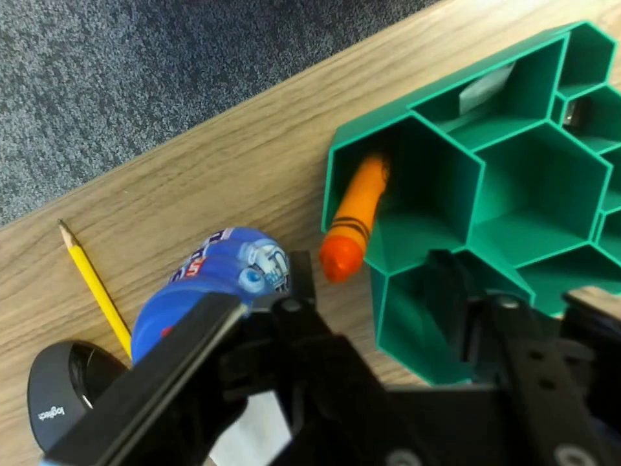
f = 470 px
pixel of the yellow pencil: (96, 285)
